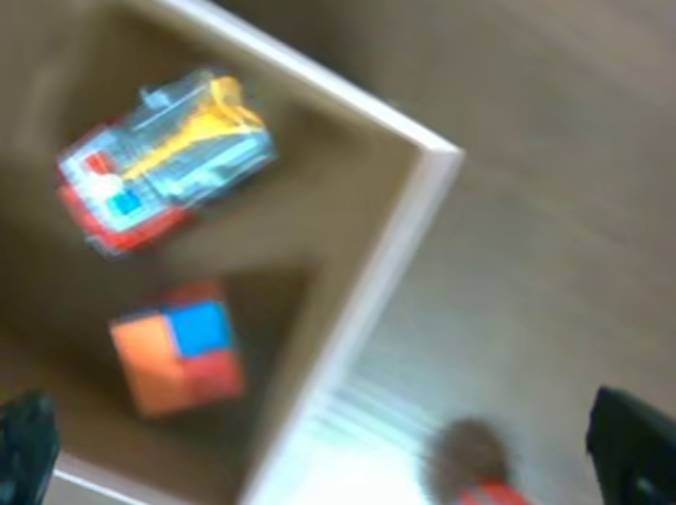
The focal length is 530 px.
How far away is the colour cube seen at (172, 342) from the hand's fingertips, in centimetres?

18.0

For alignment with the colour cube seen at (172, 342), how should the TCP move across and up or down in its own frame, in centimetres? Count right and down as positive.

-6.9, 8.8

